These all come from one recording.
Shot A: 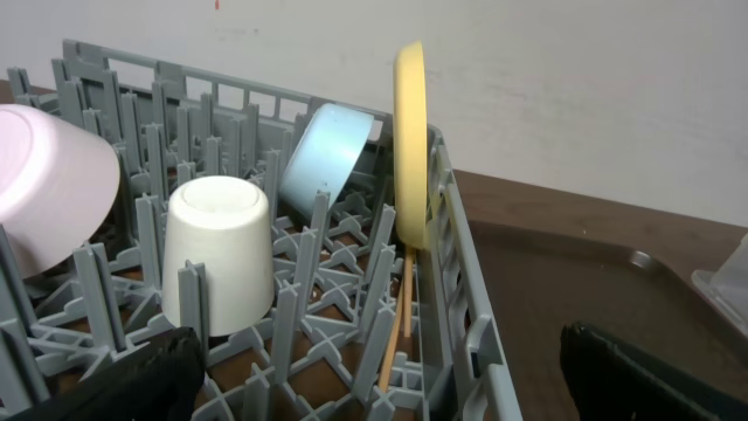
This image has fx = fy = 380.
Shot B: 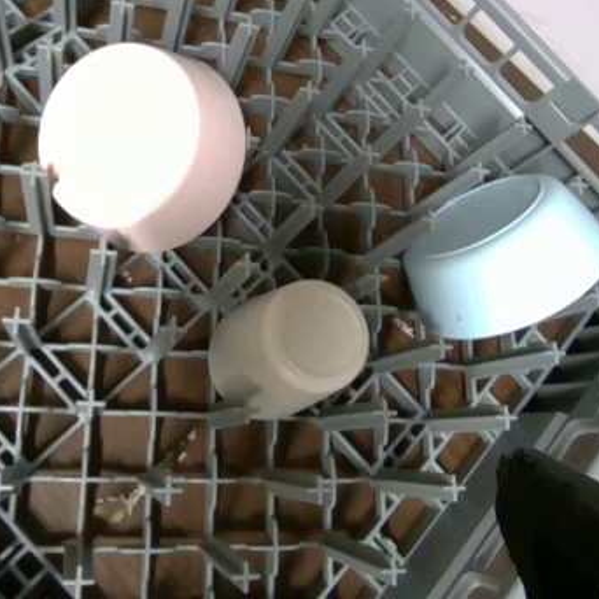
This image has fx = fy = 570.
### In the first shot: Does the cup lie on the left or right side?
Left

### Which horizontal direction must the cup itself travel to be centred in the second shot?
Right

